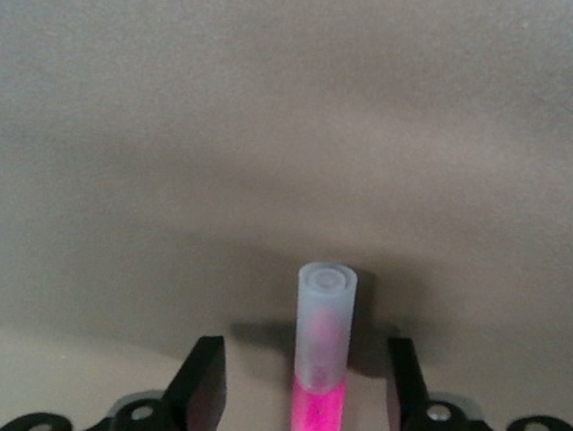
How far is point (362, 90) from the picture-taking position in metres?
0.115

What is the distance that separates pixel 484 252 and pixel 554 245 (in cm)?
1.6

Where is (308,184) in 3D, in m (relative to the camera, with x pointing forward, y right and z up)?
(0.129, 0.005, 0.008)

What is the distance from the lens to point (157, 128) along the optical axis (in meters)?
0.130

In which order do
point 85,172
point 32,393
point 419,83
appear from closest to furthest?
point 419,83
point 85,172
point 32,393

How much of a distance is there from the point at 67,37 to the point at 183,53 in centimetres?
2.7

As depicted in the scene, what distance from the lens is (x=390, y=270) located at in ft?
0.447

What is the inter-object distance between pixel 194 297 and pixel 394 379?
0.058 metres

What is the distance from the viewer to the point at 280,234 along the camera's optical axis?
13.8 cm

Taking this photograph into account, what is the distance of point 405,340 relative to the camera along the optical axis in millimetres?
150

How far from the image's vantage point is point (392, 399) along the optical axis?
0.140 metres

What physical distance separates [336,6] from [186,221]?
66 mm

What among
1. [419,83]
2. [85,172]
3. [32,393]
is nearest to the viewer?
[419,83]

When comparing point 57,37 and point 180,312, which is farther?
point 180,312

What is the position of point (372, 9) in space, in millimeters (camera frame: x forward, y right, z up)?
(106, 17, 42)

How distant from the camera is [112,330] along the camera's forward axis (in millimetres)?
167

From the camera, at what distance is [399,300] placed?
0.140m

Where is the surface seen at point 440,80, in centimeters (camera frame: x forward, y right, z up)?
(11.0, 3.3, 2.8)

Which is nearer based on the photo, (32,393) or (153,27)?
(153,27)

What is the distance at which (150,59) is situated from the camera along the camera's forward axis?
12.2 centimetres

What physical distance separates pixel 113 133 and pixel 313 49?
0.054 metres

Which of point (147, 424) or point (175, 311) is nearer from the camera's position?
point (147, 424)

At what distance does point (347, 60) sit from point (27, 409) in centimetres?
16.1
